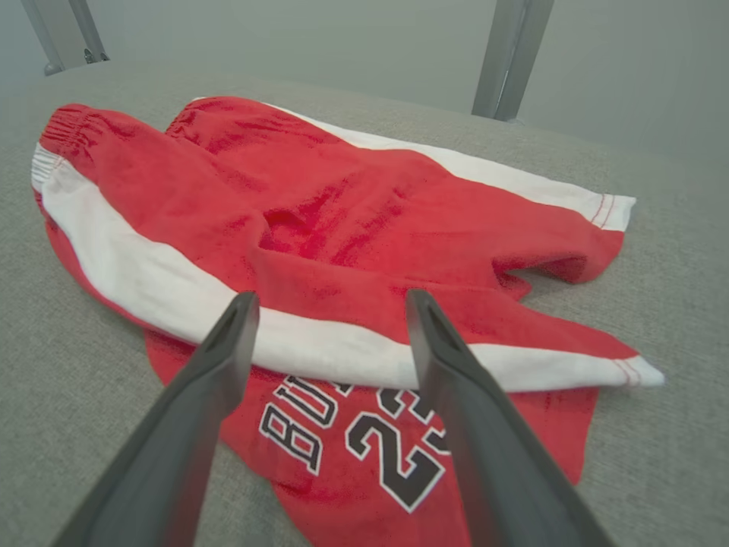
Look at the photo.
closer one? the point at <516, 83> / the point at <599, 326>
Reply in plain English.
That's the point at <599, 326>.
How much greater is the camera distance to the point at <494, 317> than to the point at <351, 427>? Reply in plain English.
Roughly 3.5 cm farther from the camera.
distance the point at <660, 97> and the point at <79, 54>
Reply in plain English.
114.7 cm
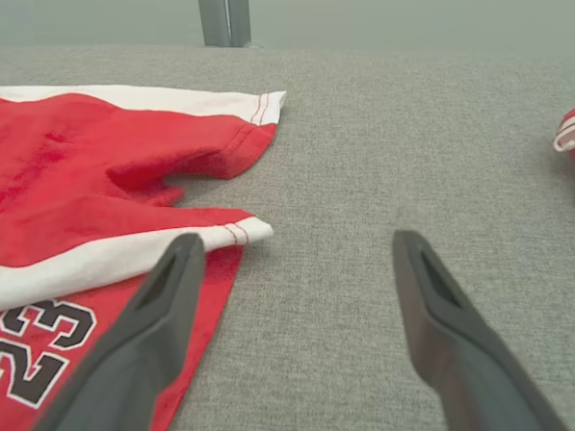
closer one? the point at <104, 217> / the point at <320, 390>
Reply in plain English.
That's the point at <320, 390>.
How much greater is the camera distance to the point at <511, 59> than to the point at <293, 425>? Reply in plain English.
Roughly 19.6 cm farther from the camera.
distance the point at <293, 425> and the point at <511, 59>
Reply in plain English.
31.5 cm
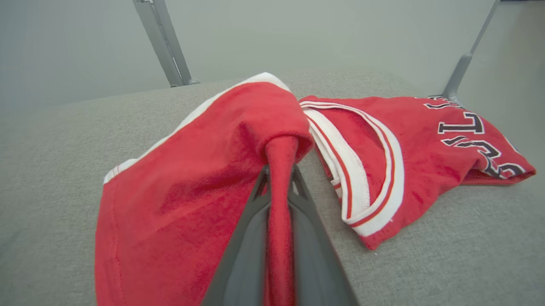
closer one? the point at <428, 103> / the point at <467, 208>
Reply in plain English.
That's the point at <467, 208>.
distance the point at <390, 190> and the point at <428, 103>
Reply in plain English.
13.5 cm
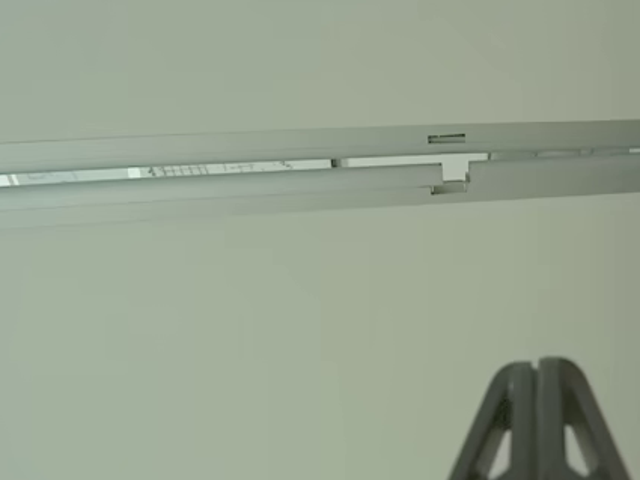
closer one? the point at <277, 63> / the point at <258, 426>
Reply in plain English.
That's the point at <277, 63>.
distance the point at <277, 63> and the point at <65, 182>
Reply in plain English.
17.1 cm
